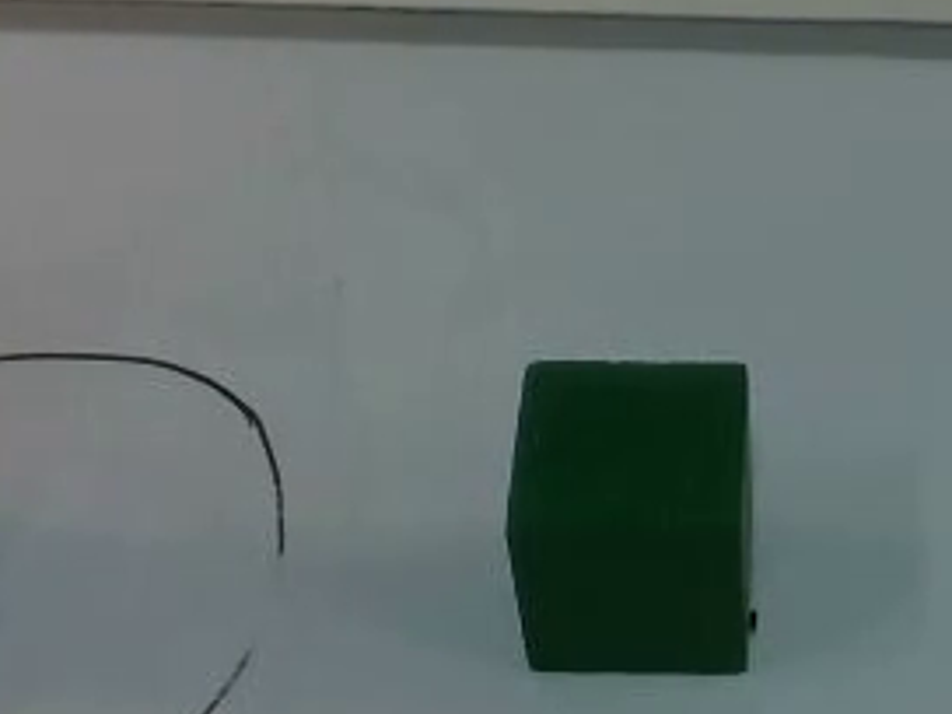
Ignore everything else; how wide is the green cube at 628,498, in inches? 1.9 in
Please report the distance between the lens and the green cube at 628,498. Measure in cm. 43.6 cm
